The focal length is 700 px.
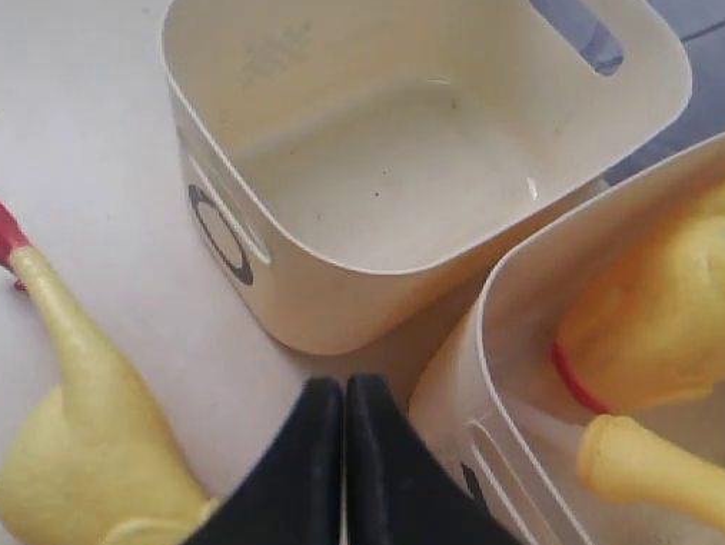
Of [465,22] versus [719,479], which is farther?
[465,22]

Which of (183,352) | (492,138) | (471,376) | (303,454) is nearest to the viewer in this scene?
(303,454)

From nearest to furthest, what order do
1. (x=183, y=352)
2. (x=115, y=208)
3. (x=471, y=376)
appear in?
(x=471, y=376), (x=183, y=352), (x=115, y=208)

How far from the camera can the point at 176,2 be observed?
1.007 ft

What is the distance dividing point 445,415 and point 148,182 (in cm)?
23.2

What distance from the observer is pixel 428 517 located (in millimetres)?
77

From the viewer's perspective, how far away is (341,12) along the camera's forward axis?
404 mm

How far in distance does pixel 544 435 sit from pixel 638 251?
0.110 meters

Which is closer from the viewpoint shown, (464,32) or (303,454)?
(303,454)

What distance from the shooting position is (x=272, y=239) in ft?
0.921

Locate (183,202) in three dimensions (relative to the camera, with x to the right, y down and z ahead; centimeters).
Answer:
(-11.0, -4.3, 42.8)

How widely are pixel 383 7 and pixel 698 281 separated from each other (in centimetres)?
23.7

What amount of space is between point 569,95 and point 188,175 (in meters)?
0.241

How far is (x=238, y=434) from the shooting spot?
37.7cm

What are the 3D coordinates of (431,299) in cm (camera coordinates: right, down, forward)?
(3.8, 1.5, 39.5)

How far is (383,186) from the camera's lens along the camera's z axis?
45.8 centimetres

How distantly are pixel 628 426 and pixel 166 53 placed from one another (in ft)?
0.872

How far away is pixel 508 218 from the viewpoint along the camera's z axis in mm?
466

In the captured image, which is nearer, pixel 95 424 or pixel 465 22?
pixel 95 424

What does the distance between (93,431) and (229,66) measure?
0.199 meters

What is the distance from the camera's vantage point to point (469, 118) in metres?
0.498

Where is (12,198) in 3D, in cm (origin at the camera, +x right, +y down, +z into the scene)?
(-20.4, -4.3, 40.7)

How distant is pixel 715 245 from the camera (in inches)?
13.59
